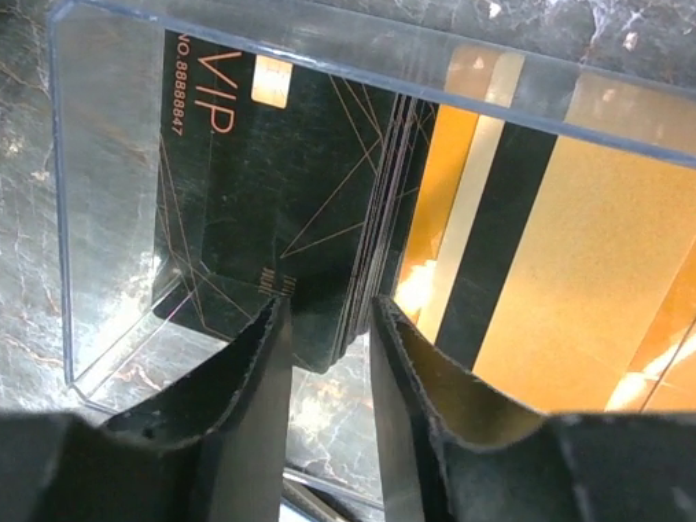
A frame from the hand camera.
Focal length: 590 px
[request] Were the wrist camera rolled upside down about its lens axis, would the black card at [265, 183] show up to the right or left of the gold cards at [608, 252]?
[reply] right
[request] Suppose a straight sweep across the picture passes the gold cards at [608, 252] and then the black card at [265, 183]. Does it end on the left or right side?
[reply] left
